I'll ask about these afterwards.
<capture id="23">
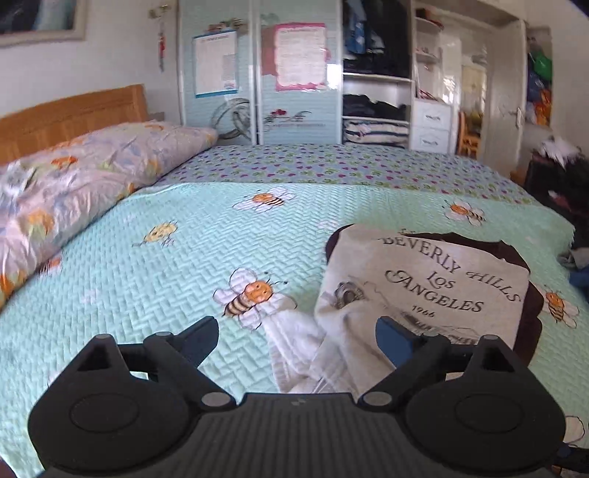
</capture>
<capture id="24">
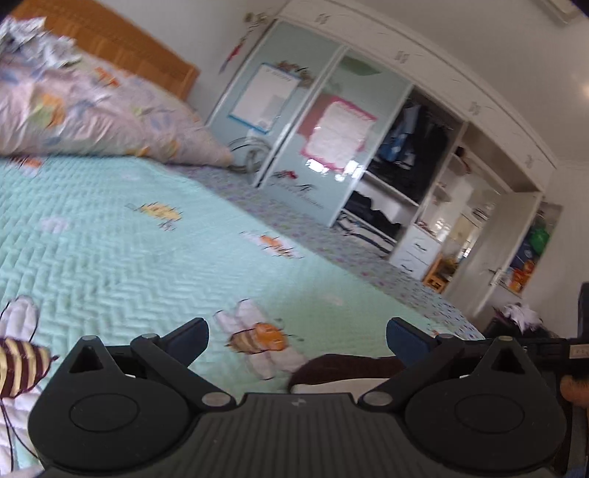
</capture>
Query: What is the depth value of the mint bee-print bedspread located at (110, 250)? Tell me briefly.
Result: That's 33 cm.
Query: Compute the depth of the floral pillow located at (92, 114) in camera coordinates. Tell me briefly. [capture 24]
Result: It's 49 cm away.
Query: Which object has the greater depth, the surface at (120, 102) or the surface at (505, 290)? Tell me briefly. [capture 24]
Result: The surface at (505, 290) is farther.
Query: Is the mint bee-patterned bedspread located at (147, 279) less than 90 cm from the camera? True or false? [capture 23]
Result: true
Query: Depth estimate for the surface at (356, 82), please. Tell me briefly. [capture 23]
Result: 216 cm, roughly.
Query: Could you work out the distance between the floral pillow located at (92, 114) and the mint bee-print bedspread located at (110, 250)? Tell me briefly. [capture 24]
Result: About 46 cm, straight-line.
